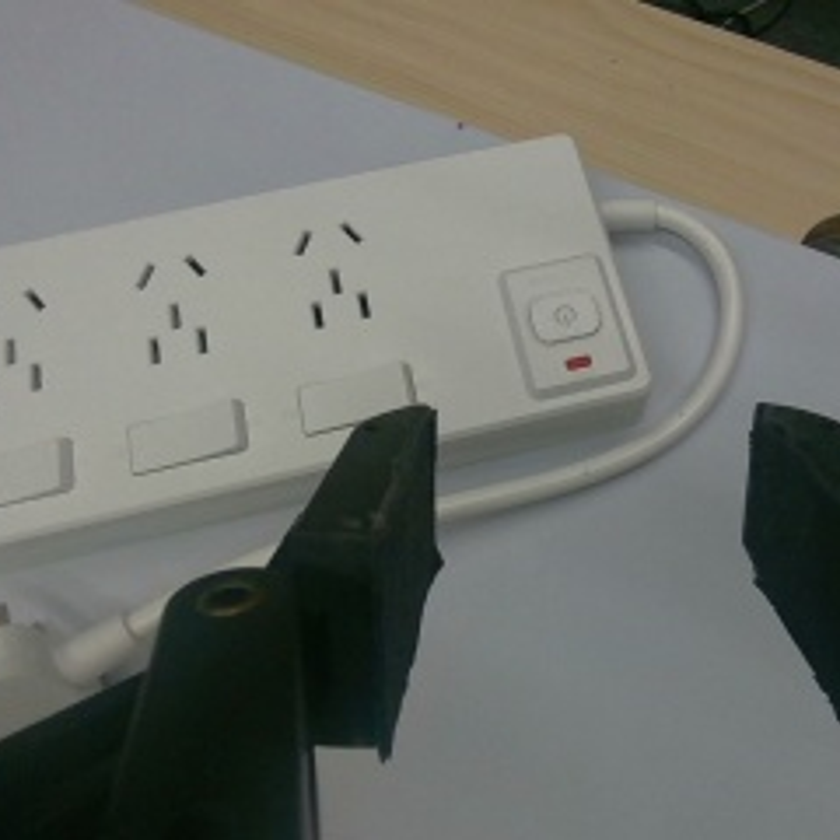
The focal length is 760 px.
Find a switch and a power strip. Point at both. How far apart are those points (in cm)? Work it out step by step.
Switch: pixel (15, 477), depth ≈ 18.9 cm
Power strip: pixel (106, 386), depth ≈ 19.9 cm
Difference in the image plane ≈ 2.9 cm
Depth difference = 19.9 − 18.9 = 1.0 cm
Distance = √(difference in the image plane² + depth difference²) = √(2.9² + 1.0²) = 3.1 cm
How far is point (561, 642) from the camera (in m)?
0.201
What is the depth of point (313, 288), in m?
0.208
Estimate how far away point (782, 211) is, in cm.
27.3
